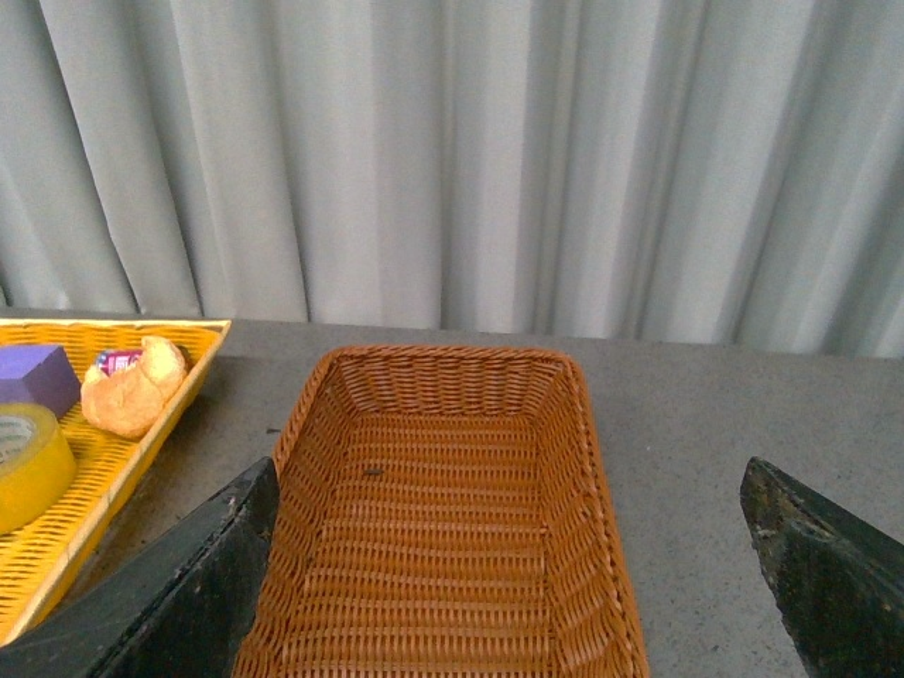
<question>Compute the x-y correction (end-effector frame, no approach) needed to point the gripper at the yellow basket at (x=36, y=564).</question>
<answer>left: 30.7 cm, down: 26.6 cm</answer>
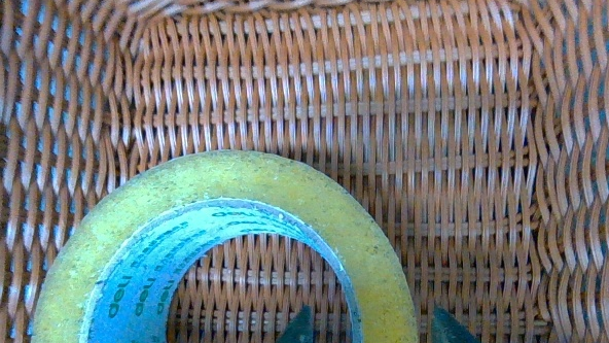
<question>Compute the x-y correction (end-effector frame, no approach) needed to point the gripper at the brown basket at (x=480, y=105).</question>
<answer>right: 5.2 cm, up: 2.9 cm</answer>
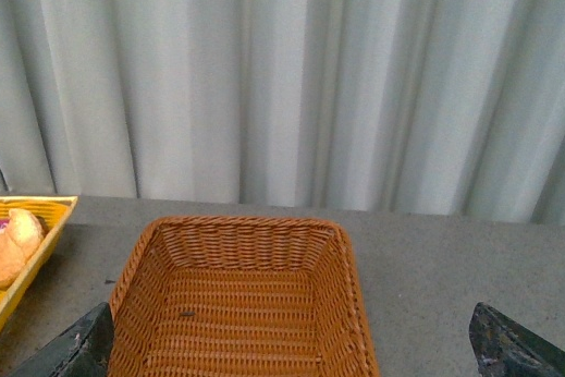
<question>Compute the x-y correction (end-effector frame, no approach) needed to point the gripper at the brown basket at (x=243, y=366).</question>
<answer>left: 1.3 cm, down: 25.9 cm</answer>
